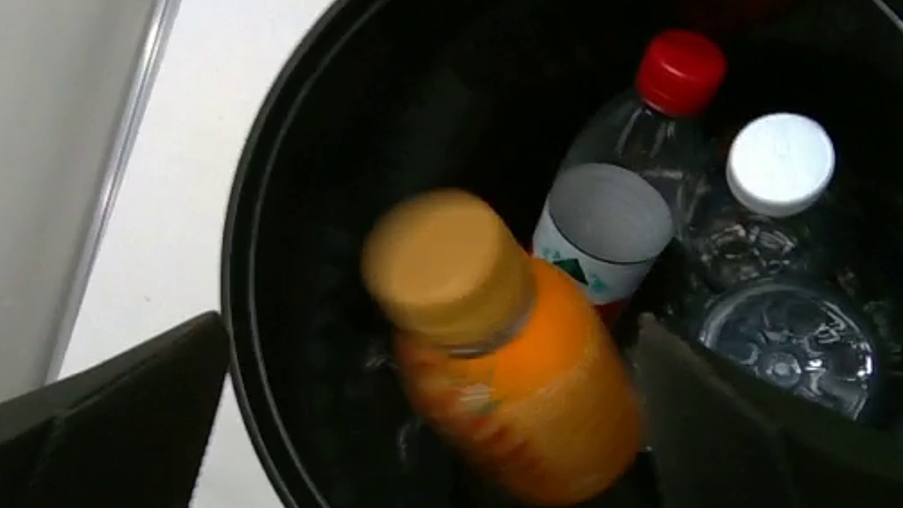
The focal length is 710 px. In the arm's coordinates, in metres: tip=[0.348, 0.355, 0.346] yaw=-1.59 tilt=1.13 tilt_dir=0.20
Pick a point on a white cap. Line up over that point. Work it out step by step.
White cap: pixel (780, 164)
Going straight down, the gripper lands at: (525, 349)
Error right in the picture: about 0.072 m
Error up in the picture: about 0.060 m
Picture right, in the arm's axes = (cos(yaw), sin(yaw)) = (cos(-1.59), sin(-1.59)) = (-0.019, -1.000)
Picture up, in the arm's axes = (-sin(yaw), cos(yaw)) = (1.000, -0.019)
Move = error right * picture right + error up * picture up = 0.072 * (-0.019, -1.000) + 0.060 * (1.000, -0.019) = (0.059, -0.073) m
Target = tip + move = (0.348, 0.355) + (0.059, -0.073) = (0.407, 0.282) m
Distance to move = sqrt(0.059^2 + (-0.073)^2) = 0.094 m
Lined up to begin with (within 0.02 m)? 0.094 >= 0.02, so no
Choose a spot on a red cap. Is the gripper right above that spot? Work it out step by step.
Red cap: pixel (681, 74)
Going straight down, the gripper lands at: (525, 349)
Error right in the picture: about 0.041 m
Error up in the picture: about 0.104 m
Picture right, in the arm's axes = (cos(yaw), sin(yaw)) = (cos(-1.59), sin(-1.59)) = (-0.019, -1.000)
Picture up, in the arm's axes = (-sin(yaw), cos(yaw)) = (1.000, -0.019)
Move = error right * picture right + error up * picture up = 0.041 * (-0.019, -1.000) + 0.104 * (1.000, -0.019) = (0.103, -0.043) m
Target = tip + move = (0.348, 0.355) + (0.103, -0.043) = (0.451, 0.312) m
Distance to move = sqrt(0.103^2 + (-0.043)^2) = 0.112 m
Lined up (within 0.02 m)? 0.112 >= 0.02, so no
